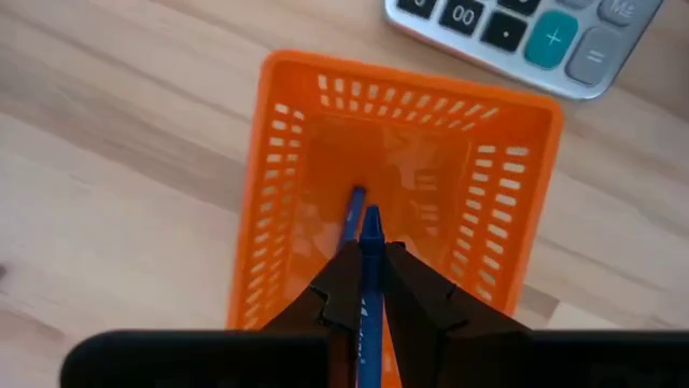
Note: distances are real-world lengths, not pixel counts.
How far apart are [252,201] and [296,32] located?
99 mm

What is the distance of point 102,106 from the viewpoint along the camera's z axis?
0.618 feet

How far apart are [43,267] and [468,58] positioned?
264mm

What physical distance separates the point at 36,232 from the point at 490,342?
249mm

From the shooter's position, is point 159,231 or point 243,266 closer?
point 243,266

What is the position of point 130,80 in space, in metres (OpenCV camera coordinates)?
(-0.114, -0.063, 0.186)

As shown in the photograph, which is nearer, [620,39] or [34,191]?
[620,39]

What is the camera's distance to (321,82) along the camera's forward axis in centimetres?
14.9

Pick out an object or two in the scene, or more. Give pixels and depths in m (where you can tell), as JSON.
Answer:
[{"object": "slim blue pen", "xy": [368, 282]}, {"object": "orange bin", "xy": [278, 220], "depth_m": 0.166}]

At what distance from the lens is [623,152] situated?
7.27 inches

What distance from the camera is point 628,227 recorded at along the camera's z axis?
0.19m

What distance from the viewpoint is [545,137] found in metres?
0.13

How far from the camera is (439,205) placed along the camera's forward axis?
0.618 feet

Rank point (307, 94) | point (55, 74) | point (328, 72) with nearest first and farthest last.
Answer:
point (328, 72) → point (307, 94) → point (55, 74)

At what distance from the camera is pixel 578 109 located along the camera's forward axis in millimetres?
182

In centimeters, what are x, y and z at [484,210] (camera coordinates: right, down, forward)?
(6.7, 0.6, 16.4)

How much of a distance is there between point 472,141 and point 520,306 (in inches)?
3.91

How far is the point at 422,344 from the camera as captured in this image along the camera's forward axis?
7.1 cm
